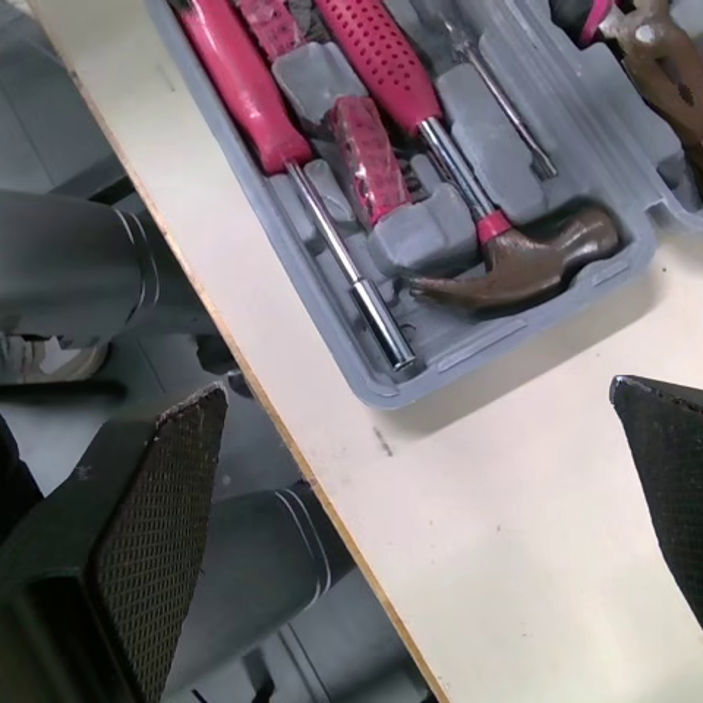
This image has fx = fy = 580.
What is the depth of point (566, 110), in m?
0.21
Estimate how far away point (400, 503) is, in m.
0.20
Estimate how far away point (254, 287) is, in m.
0.22
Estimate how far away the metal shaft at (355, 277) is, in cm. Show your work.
Real size ≈ 8.9 cm
Opposite edges: (290, 163), (406, 366)
Size in the image = √((406 − 290)² + (366 − 163)²) = 234 px
Distance = focal length × real size / size in the image = 580 × 8.9 / 234 = 22.1 cm
